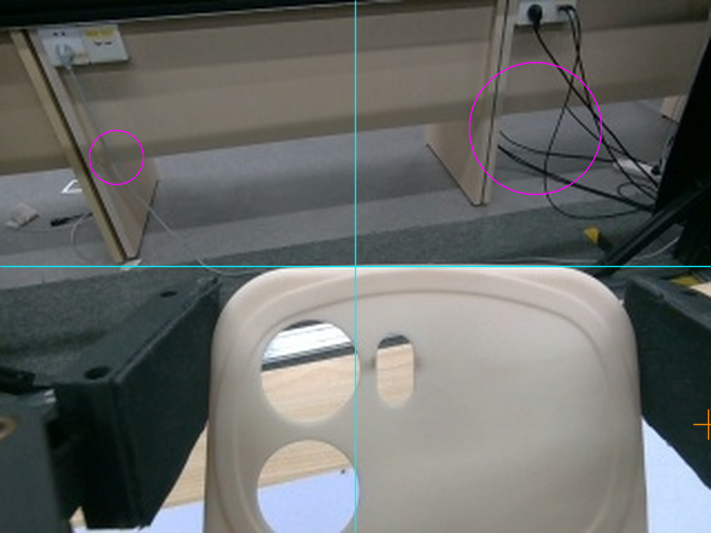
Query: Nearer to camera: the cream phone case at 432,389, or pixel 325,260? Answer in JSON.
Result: {"answer": "cream phone case at 432,389"}
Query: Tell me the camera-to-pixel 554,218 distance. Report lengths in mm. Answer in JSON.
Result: {"answer_mm": 1600}
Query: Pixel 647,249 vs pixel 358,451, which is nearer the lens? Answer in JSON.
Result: {"answer": "pixel 358,451"}
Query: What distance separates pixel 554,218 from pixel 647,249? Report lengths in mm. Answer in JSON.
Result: {"answer_mm": 303}
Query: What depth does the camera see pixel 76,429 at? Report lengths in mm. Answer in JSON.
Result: {"answer_mm": 66}
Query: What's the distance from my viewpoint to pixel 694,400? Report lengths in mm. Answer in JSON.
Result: {"answer_mm": 76}
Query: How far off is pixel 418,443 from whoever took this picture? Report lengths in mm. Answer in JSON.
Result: {"answer_mm": 90}
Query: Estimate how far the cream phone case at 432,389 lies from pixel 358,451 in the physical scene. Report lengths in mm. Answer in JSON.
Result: {"answer_mm": 18}
